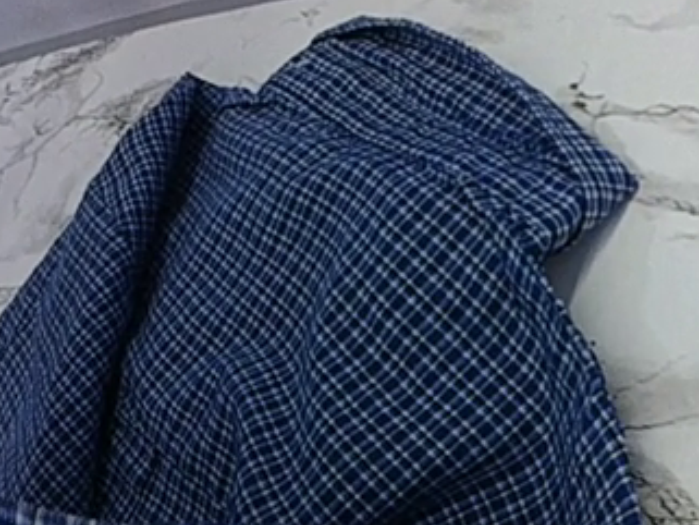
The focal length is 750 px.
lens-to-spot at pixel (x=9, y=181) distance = 18.8 inches
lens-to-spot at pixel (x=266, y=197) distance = 11.0 inches
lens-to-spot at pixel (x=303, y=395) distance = 9.0 inches
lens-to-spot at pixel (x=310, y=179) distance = 10.5 inches
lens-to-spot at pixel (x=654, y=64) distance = 10.0 inches
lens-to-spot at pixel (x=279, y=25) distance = 15.4 inches
